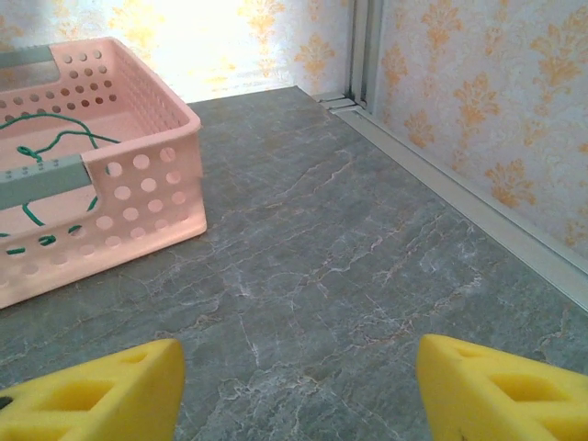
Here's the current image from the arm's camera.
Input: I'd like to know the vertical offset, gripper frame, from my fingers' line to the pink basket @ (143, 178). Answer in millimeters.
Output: Up: 5 mm
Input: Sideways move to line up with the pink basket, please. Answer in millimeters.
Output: Left: 86 mm
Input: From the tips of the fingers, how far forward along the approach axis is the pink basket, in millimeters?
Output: 120 mm
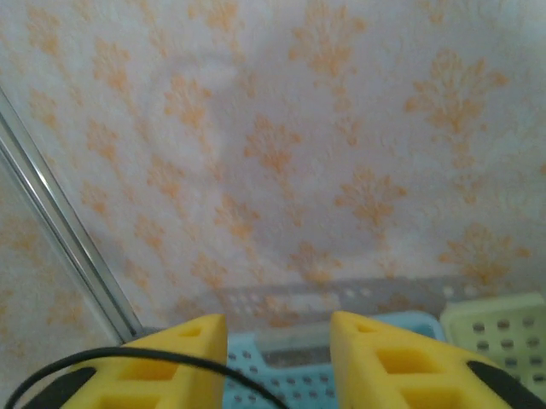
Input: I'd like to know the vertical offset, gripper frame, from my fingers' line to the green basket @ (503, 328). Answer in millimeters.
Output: Down: 99 mm
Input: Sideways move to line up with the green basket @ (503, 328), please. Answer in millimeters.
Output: Right: 151 mm
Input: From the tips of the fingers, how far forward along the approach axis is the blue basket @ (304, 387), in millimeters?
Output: 113 mm
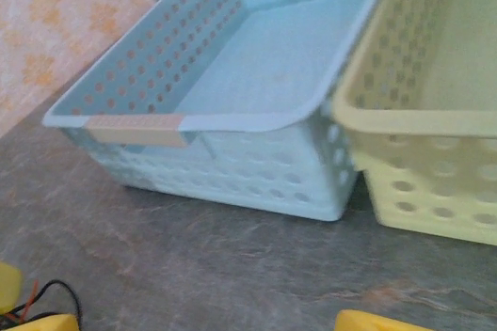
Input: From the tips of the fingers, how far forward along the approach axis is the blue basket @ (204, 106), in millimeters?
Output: 267 mm
